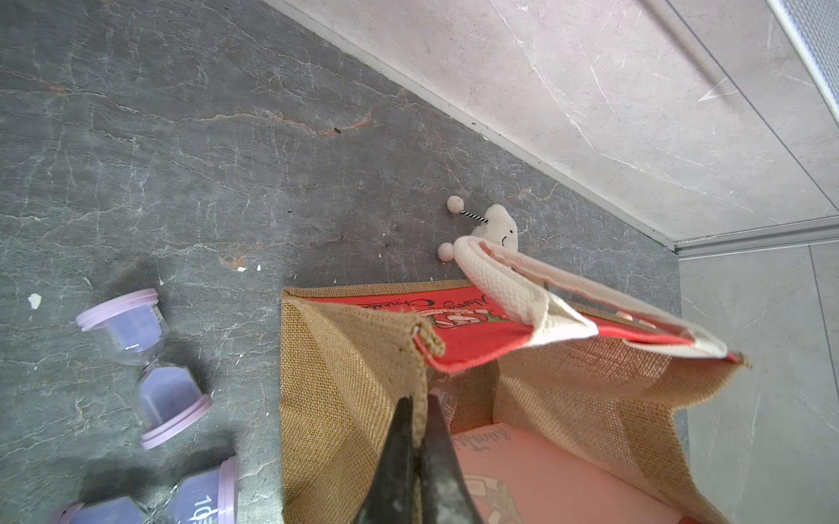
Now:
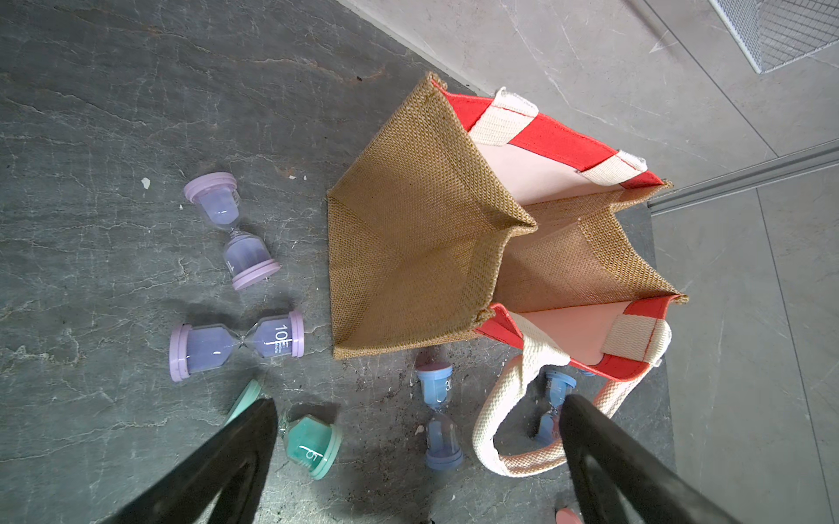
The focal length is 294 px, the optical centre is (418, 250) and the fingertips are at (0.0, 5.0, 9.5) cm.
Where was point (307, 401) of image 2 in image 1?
out of view
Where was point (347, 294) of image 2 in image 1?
[297, 445]
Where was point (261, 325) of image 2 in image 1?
[180, 489]
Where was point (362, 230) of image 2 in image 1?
[316, 363]
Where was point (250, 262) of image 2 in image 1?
[169, 413]
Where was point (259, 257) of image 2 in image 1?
[183, 401]
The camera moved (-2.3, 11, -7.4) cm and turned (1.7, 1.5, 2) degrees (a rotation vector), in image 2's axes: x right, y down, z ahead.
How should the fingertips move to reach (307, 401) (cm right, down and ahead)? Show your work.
Same point in image 1: out of view, so can't triangulate
Depth ≈ 30.7 cm
Right of the camera ≈ -11.6 cm
Down from the camera ≈ 14.8 cm
From the fingertips = (right, down, depth) − fingertips = (-11.6, 14.8, 30.7) − (0.0, 5.0, 9.5) = (-11.6, 9.8, 21.2) cm
Would the fingertips close on that exact spot? no
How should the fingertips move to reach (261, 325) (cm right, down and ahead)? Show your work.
Same point in image 1: (180, 489)
Lens distortion: small
Without the rotation = (180, 489) rotated by (-1.7, -1.5, -2) degrees = (170, 518)
Shift in y = 518 − 325 = 193 px
Pixels from centre = 518 − 250 = 268 px
Depth = (focal length × move down − pixels from centre × move ahead) ÷ shift = (294 × 11 − 268 × (-7.4)) ÷ 193 = (3234 − (-1983.2)) ÷ 193 = 5217.2 ÷ 193 = 27.0 cm
Right of the camera ≈ -14.4 cm
Down from the camera ≈ 6.4 cm
From the fingertips = (right, down, depth) − fingertips = (-14.4, 6.4, 27.0) − (0.0, 5.0, 9.5) = (-14.4, 1.4, 17.5) cm
Would the fingertips close on that exact spot? no
